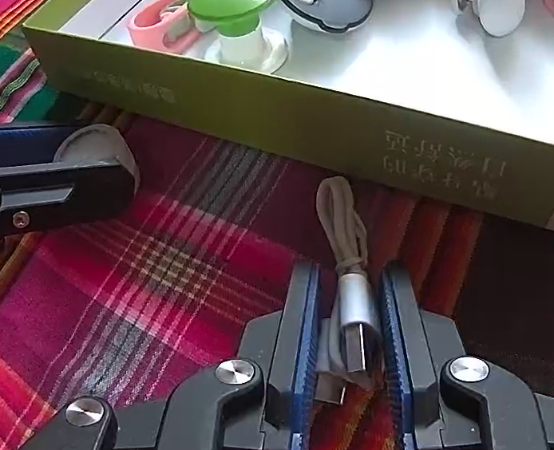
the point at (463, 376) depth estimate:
8cm
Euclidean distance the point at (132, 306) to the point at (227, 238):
4cm
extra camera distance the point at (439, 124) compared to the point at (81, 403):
4cm
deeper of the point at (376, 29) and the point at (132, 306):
the point at (376, 29)
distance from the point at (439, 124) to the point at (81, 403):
10cm
